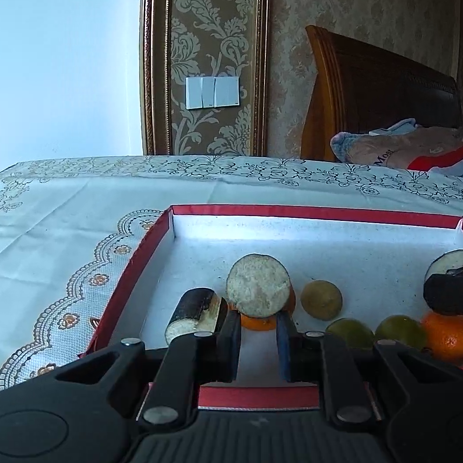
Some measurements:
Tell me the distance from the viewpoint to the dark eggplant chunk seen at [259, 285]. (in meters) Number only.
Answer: 0.156
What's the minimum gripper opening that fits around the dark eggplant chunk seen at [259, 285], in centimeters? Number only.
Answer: 3.2
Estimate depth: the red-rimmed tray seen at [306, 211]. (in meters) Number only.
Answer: 0.316
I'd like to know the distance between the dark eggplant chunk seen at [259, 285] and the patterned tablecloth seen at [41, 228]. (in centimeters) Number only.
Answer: 31.4
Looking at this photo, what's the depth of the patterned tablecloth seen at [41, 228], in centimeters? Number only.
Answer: 33.2
